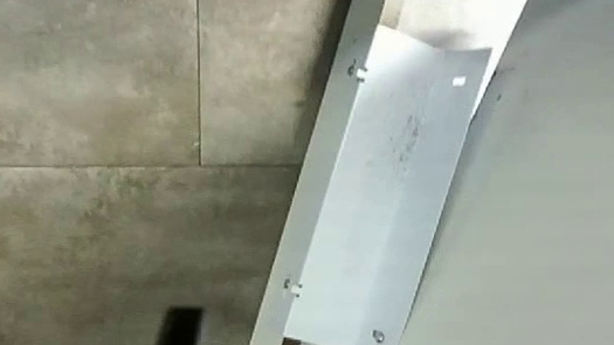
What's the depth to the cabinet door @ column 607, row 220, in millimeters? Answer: Close to 511 mm.
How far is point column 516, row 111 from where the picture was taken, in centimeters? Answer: Roughly 72.3 cm.
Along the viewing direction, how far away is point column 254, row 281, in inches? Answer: It's 35.8 in away.
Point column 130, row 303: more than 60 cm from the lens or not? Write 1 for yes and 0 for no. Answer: 1
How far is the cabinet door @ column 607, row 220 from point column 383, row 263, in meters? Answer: Looks like 0.328 m.
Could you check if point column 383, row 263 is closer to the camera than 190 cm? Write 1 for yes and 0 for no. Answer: 1
